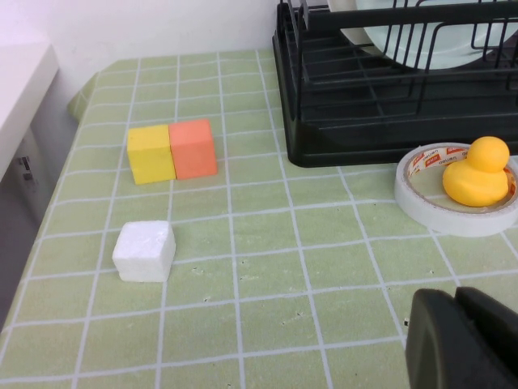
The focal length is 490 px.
I'd like to know the width of the white foam cube. (Unit: millimeters)

Around 44 mm.

If I'm looking through this camera, how far away is the white foam cube in millimeters?

Around 341 mm.

